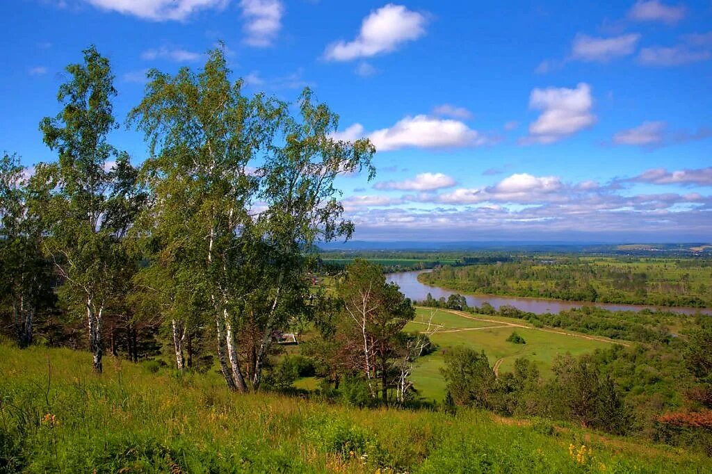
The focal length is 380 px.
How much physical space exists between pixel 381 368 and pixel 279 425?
1795 centimetres

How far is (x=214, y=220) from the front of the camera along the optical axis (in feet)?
35.6

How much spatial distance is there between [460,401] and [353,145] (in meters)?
30.2

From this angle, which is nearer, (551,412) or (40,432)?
(40,432)

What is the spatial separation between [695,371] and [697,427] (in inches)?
141

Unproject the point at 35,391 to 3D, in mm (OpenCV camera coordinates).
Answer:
(-5751, 2772, 6844)

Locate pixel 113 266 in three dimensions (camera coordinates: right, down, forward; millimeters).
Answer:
(-8482, 1034, 13367)

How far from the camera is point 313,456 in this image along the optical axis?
510cm

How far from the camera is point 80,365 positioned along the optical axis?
13625 mm

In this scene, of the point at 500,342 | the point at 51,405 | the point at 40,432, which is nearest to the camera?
the point at 40,432

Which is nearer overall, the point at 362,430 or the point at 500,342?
the point at 362,430

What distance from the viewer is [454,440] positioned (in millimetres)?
6633

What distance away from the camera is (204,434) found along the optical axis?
5562 mm

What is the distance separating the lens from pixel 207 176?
1141 cm

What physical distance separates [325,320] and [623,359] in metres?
61.3

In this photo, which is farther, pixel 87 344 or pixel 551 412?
pixel 551 412

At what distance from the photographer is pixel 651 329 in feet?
255

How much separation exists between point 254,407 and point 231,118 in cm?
801

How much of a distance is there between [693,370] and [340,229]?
2937 centimetres

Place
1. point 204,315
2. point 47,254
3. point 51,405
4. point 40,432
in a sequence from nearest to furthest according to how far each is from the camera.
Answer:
point 40,432, point 51,405, point 204,315, point 47,254

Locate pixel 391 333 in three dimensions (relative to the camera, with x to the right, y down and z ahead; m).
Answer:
(2.07, 5.56, 22.06)

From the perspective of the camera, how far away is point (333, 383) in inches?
1284

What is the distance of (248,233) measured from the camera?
1105 centimetres
